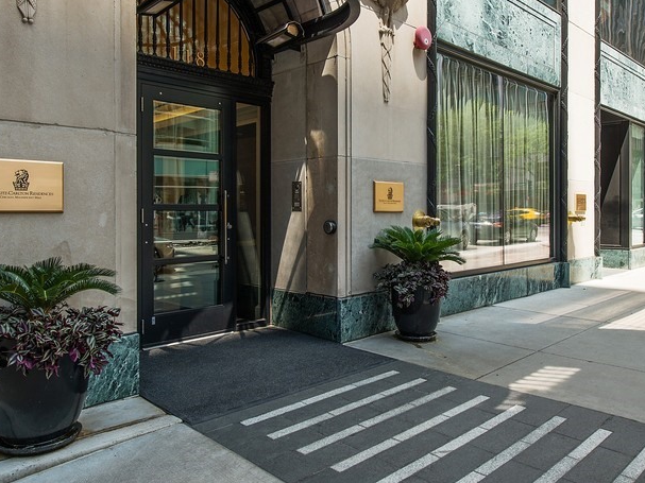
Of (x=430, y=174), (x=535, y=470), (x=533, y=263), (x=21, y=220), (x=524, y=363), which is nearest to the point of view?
(x=535, y=470)

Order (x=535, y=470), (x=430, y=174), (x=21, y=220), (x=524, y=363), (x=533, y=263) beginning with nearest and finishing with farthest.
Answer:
(x=535, y=470) < (x=21, y=220) < (x=524, y=363) < (x=430, y=174) < (x=533, y=263)

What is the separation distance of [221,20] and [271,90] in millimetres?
1044

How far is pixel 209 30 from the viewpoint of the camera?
21.3 feet

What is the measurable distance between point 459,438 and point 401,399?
32.7 inches

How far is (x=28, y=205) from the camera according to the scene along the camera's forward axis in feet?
13.4

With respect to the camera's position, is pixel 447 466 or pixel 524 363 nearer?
pixel 447 466

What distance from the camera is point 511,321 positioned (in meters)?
7.59

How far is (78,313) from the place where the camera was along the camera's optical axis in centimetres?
377

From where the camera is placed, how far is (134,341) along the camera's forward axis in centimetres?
464

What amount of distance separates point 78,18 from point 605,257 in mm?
13642

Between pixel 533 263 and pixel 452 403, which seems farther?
pixel 533 263

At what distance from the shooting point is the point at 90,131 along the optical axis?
437 centimetres

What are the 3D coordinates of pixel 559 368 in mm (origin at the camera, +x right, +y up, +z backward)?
(2460, -1321, -5381)

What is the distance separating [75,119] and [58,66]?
1.35 ft

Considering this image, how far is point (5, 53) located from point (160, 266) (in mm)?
2824

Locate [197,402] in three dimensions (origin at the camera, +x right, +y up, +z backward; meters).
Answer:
(-1.03, -1.34, -4.54)

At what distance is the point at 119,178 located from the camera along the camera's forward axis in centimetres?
454

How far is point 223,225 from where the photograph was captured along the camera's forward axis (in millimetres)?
6696

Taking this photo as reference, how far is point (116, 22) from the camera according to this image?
4502 millimetres

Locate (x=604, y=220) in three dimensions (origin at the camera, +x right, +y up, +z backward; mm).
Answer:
(7859, 594, -14262)

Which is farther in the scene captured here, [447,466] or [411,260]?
[411,260]

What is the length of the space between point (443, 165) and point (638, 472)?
5519mm
